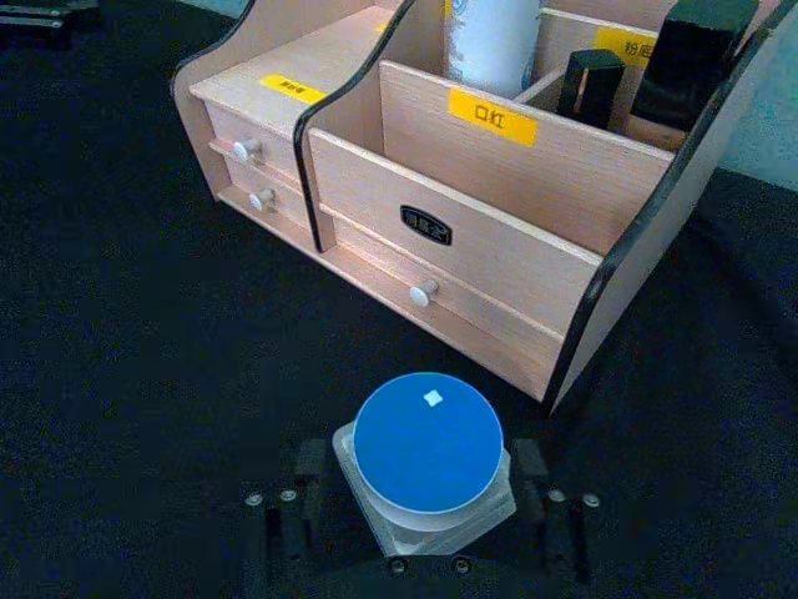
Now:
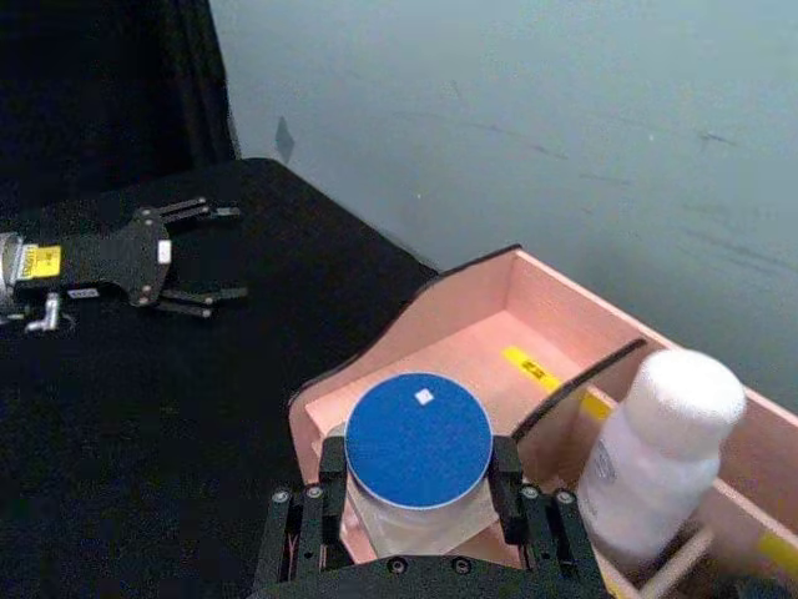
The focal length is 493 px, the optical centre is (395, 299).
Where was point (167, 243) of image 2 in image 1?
out of view
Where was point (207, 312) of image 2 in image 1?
[58, 23]
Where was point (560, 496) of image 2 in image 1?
on the gripper
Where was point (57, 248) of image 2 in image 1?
out of view
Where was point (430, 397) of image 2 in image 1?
moved
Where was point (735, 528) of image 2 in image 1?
[578, 45]
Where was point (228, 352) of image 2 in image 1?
[109, 134]
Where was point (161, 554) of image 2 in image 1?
[86, 276]
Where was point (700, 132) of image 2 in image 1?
out of view
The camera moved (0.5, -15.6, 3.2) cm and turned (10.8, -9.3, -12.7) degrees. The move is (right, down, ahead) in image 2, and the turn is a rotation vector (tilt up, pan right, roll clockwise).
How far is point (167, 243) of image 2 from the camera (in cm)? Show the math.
Match in image 1: out of view, so can't triangulate
Estimated depth ≈ 35.6 cm
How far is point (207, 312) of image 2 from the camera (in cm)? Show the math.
Match in image 1: (58, 23)
Lens distortion: small
Without the rotation = (58, 23) rotated by (-10.8, 9.3, 12.7) degrees = (233, 103)
Parallax in y = 103 − 312 = -209 px
Pixels from centre = 103 − 299 = -196 px
Depth = (focal length × move down − pixels from centre × move ahead) ÷ parallax = (493 × (-15.6) − (-196) × 3.2) ÷ (-209) = (-7690.8 − (-627.2)) ÷ (-209) = -7063.6 ÷ (-209) = 33.8 cm
